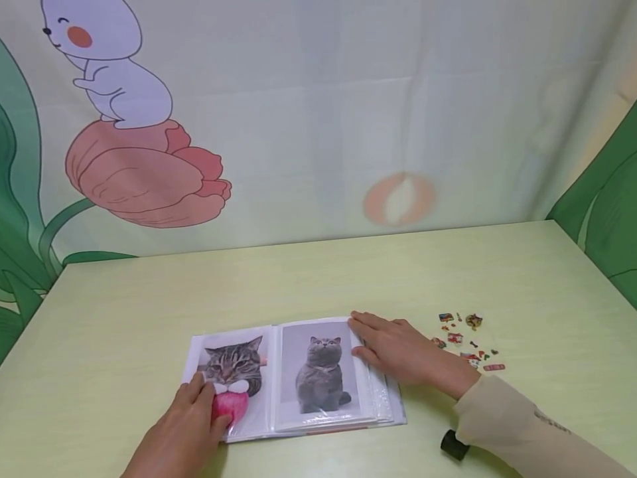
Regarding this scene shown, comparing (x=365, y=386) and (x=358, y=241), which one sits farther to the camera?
(x=358, y=241)

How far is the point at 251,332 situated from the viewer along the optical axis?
1.826 feet

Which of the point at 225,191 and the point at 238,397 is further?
the point at 225,191

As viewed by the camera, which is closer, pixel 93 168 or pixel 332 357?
pixel 332 357

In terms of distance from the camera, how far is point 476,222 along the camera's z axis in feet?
2.367

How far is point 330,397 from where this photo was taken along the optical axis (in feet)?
1.520

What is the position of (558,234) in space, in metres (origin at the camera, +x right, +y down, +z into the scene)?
(0.502, -0.012, 0.710)

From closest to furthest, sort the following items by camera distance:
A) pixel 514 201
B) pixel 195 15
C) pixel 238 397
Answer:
pixel 195 15
pixel 238 397
pixel 514 201

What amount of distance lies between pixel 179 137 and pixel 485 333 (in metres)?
0.573

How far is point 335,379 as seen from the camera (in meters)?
0.483

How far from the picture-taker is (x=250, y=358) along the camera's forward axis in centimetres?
52.7

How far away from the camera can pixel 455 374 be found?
0.404 m

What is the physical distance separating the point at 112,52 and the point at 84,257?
0.453 m

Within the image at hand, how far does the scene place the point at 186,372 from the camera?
52.5 centimetres

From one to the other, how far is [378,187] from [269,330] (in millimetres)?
333

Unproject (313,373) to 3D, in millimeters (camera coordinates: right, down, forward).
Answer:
(-7, 206, 491)

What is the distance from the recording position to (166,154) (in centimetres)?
55.4

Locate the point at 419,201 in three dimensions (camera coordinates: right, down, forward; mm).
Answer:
(197, -81, 678)

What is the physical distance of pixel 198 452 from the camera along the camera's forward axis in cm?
37.5

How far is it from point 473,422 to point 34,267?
755mm

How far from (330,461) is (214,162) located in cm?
48.8

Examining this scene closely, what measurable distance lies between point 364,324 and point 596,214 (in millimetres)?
471

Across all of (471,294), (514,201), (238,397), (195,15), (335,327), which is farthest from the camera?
(514,201)
